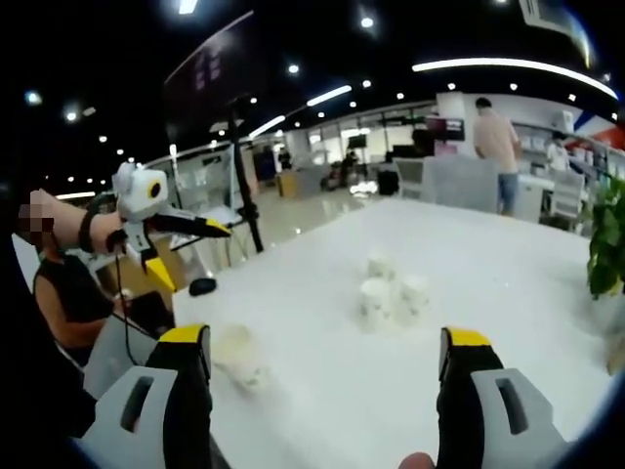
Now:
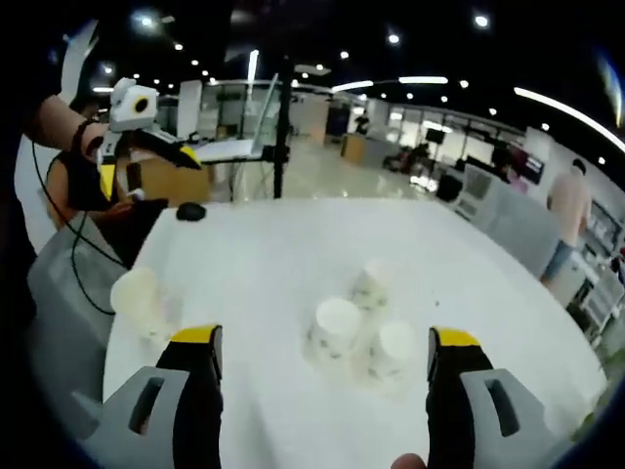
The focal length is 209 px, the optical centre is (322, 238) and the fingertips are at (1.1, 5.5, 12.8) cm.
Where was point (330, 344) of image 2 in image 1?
[381, 305]
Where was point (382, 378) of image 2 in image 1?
[420, 310]
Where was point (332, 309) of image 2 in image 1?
[370, 284]
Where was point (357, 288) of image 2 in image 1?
[372, 273]
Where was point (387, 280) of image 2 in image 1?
[388, 260]
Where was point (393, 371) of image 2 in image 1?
[426, 301]
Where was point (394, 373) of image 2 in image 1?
[427, 303]
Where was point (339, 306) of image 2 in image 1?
[372, 282]
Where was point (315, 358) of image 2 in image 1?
[374, 323]
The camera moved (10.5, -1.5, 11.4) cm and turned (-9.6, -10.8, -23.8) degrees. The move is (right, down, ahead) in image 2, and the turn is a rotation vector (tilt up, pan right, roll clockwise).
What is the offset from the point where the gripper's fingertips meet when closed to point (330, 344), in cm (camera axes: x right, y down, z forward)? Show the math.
Same point in image 1: (381, 305)
Lens distortion: small
Corrected for the turn = (381, 305) rotated by (9.6, 10.8, 23.8) degrees = (395, 298)
Shift in x = 395 - 330 = 65 px
Pixels from centre = 395 - 322 = 73 px
Depth = (focal length · move right - pixels from centre · move ahead) / shift = (209 · 10.5 - 73 · 11.4) / 65 = (2194.5 - 832.2) / 65 = 1362.3 / 65 = 21.0 cm
Right of the camera ≈ 0.9 cm
Down from the camera ≈ 11.8 cm
From the fingertips = (right, down, depth) - fingertips = (0.9, 11.8, 21.0) - (1.1, 5.5, 12.8) = (-0.2, 6.3, 8.2) cm
Is that point where the fingertips would close? no
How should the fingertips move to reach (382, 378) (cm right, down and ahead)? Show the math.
Same point in image 1: (420, 310)
Lens distortion: too large to triangulate
Estimated depth ≈ 19.3 cm
Right of the camera ≈ 6.9 cm
Down from the camera ≈ 16.1 cm
From the fingertips = (right, down, depth) - fingertips = (6.9, 16.1, 19.3) - (1.1, 5.5, 12.8) = (5.8, 10.6, 6.5) cm
Is that point where the fingertips would close? no
